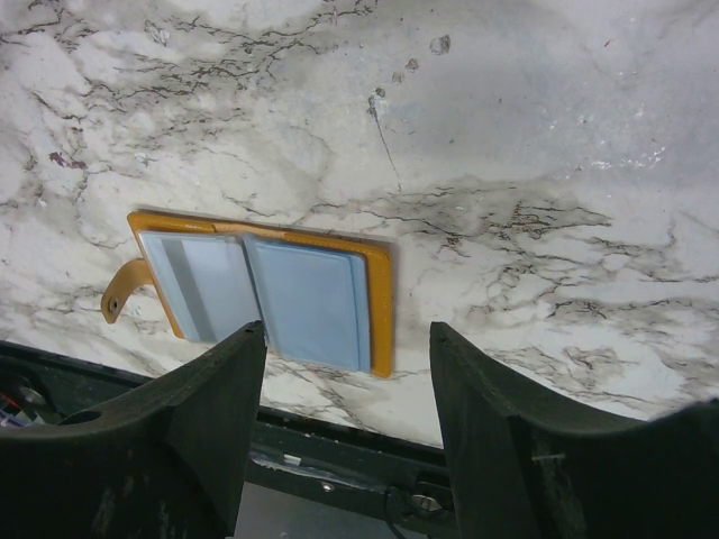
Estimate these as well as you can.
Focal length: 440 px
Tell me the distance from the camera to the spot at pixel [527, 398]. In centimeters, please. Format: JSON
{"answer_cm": 8.1}
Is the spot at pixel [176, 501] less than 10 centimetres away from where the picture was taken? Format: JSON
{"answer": true}
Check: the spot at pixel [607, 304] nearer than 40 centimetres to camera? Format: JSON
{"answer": true}
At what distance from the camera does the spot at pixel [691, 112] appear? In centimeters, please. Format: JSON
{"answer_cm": 15.2}
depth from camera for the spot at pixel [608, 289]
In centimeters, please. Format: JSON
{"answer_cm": 20.5}
